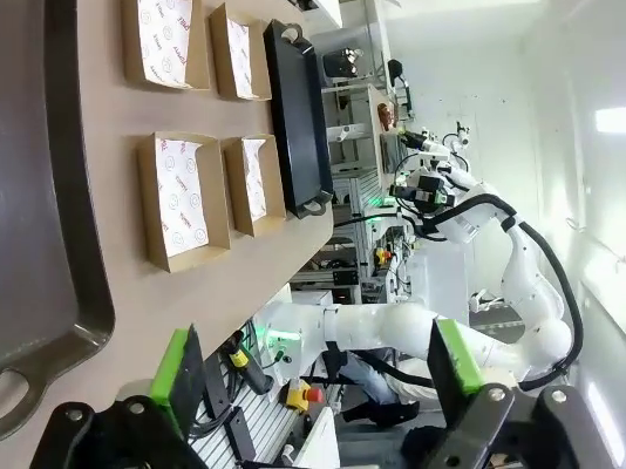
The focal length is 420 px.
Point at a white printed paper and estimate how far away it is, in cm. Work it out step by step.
Position in the image: (179, 198)
Edge pixels: (176, 141), (186, 250)
Apparent size = sqrt((186 - 176)^2 + (250 - 141)^2) = 109 px
Actual size ≈ 12.9 cm
Depth = focal length * actual size / apparent size = 420 * 12.9 / 109 = 49.7 cm
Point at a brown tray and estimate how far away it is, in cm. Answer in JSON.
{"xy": [24, 299], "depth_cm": 26.0}
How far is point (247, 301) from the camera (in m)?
0.617
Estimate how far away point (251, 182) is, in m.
0.660
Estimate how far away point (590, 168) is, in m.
3.166
